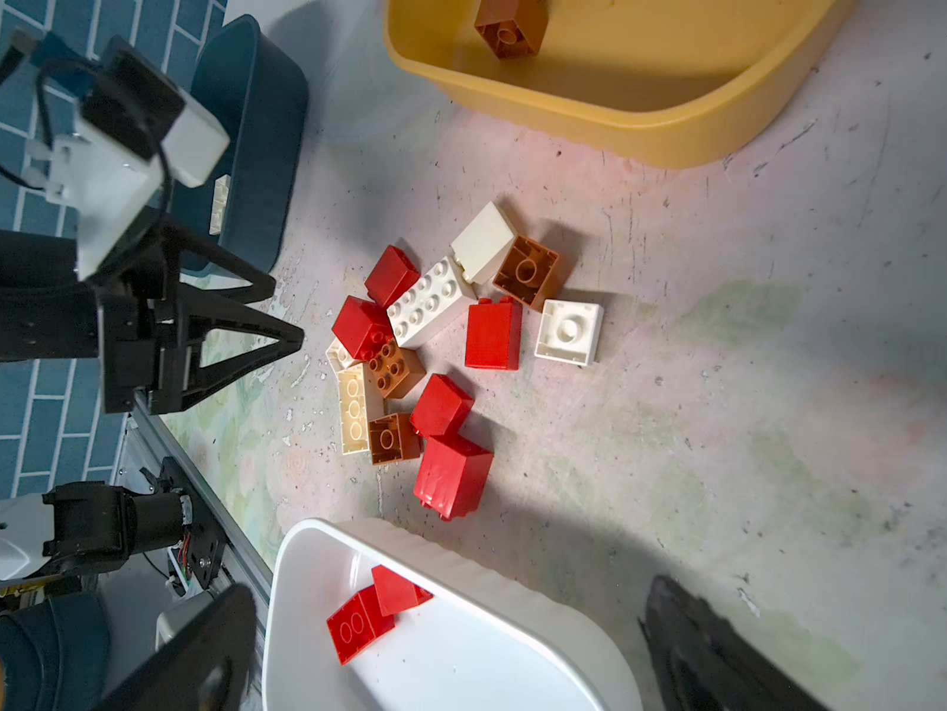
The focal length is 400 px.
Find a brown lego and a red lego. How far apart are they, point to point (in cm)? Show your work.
Brown lego: at (514, 40), depth ≈ 25.7 cm
Red lego: at (495, 319), depth ≈ 25.2 cm
Difference across the image ≈ 16.8 cm
Depth difference = 25.7 - 25.2 = 0.5 cm
Distance = sqrt(difference across the image^2 + depth difference^2) = sqrt(16.8^2 + 0.5^2) = 16.8 cm
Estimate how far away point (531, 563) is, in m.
0.241
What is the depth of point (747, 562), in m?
0.180
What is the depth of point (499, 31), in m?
0.253
